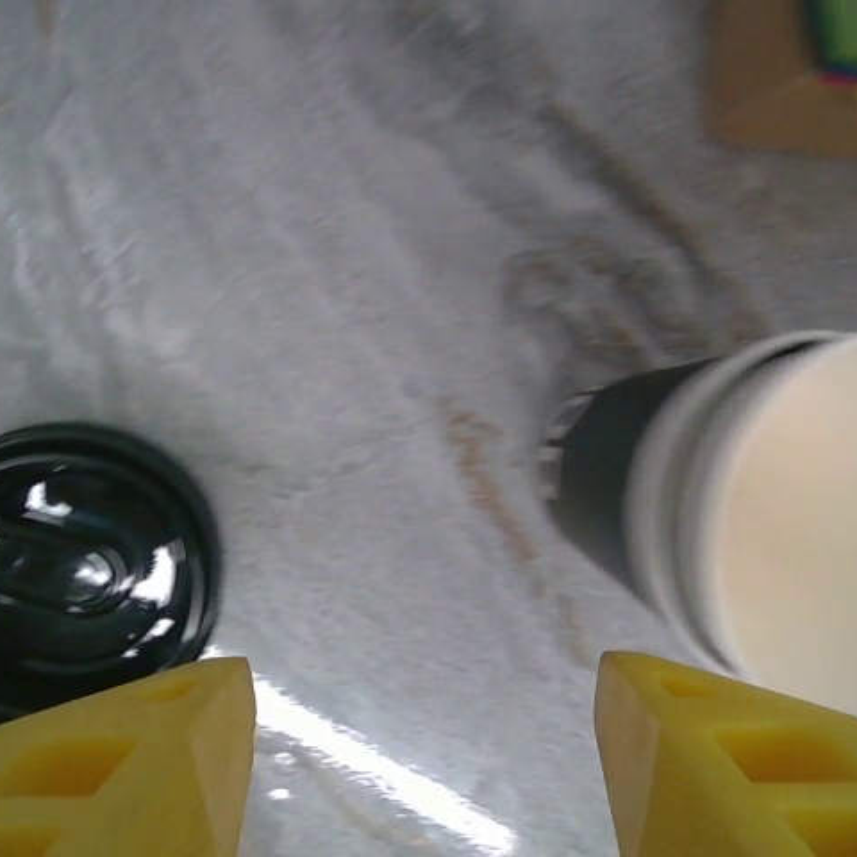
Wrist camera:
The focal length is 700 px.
Suppose the loose lid located at (47, 545) gets towed away from the lidless dark cup located at (797, 518). Which side of the loose lid located at (47, 545) is at the back, right or left?
=> right
If a robot wrongly reported which side of the lidless dark cup located at (797, 518) the loose lid located at (47, 545) is on, what did it report, right or left?
=> right
